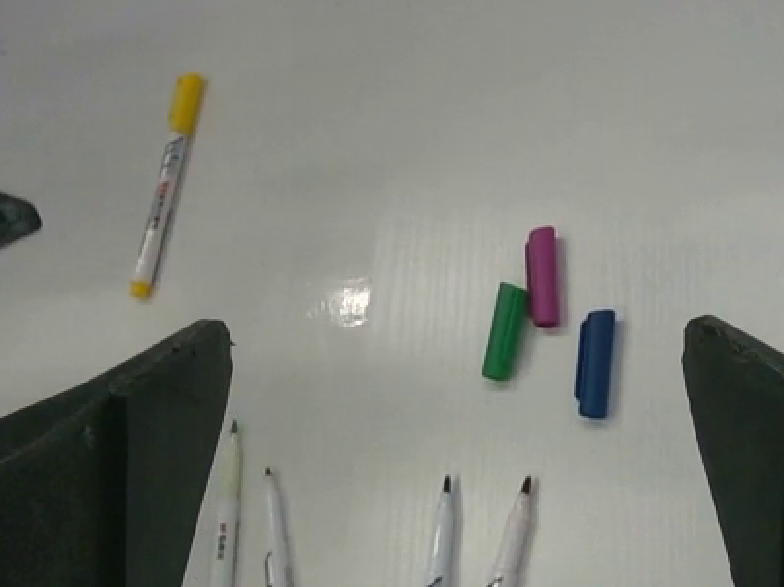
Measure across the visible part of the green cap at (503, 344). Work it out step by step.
Actual size: about 3.9 cm
Edges: (496, 380), (515, 287)
Apparent size = sqrt((515 - 496)^2 + (380 - 287)^2) = 95 px
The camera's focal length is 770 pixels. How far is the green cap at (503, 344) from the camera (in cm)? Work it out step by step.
Distance = focal length * actual size / apparent size = 770 * 3.9 / 95 = 31.6 cm
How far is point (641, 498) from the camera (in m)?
0.28
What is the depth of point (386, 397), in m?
0.34
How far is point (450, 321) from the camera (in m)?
0.34
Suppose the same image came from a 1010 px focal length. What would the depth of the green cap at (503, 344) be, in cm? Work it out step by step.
Distance = focal length * actual size / apparent size = 1010 * 3.9 / 95 = 41.5 cm
